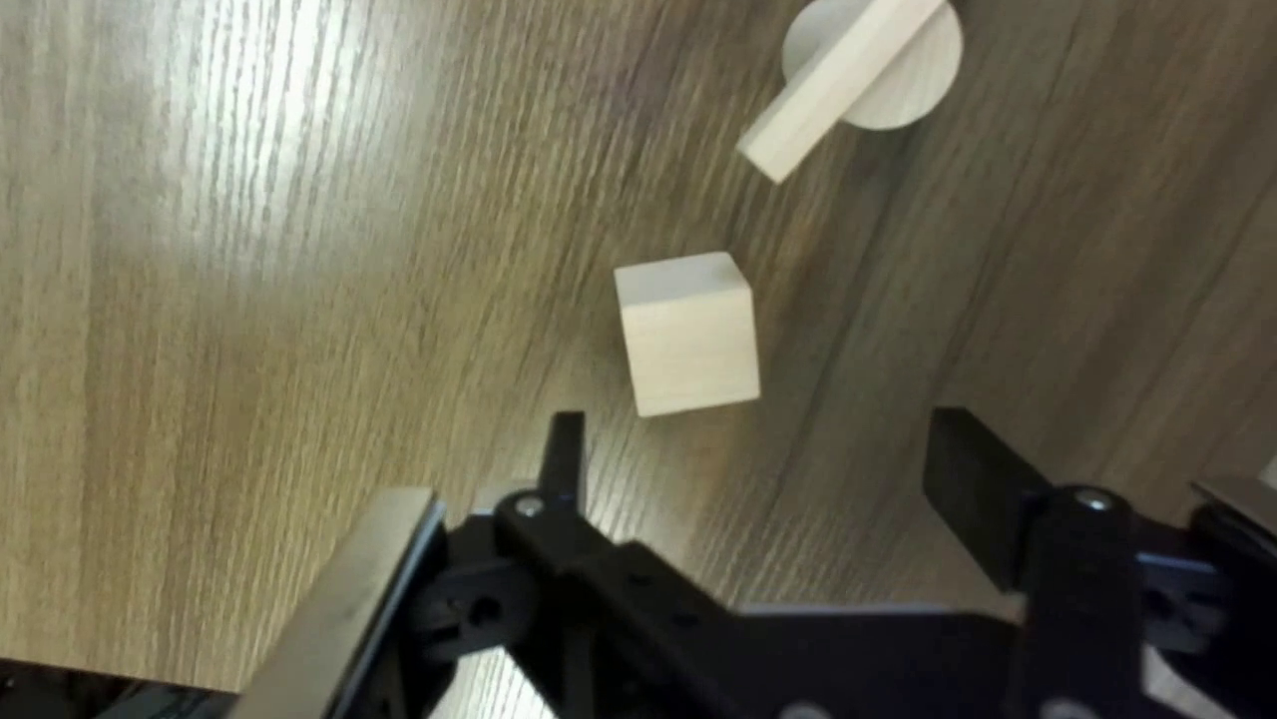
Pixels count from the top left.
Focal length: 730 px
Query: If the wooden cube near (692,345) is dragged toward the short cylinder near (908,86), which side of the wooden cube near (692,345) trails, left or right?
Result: left
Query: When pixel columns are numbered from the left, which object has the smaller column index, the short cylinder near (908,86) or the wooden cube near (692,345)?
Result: the wooden cube
